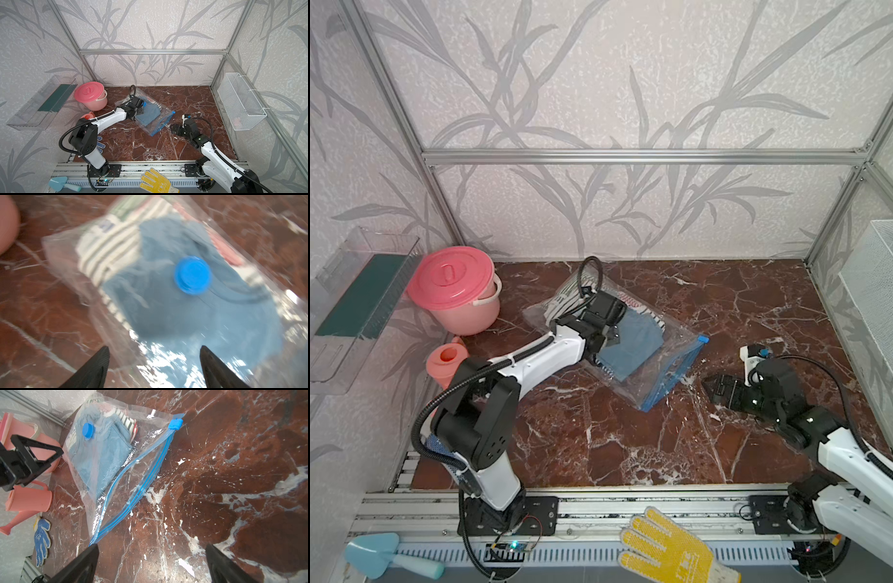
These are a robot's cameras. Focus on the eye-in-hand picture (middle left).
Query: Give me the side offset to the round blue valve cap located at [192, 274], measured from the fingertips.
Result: 5.5 cm right
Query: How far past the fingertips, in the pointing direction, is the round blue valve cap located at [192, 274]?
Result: 8.2 cm
